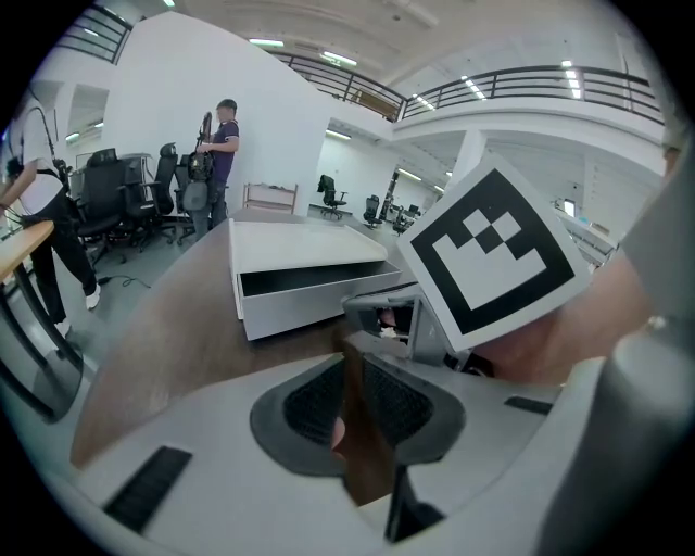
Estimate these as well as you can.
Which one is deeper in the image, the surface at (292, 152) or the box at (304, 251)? Farther: the surface at (292, 152)
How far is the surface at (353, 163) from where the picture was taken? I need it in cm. The surface at (353, 163) sits about 438.4 cm away.
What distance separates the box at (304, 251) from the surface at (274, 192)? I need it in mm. Just about 2400 mm.
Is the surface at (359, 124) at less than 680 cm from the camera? Yes
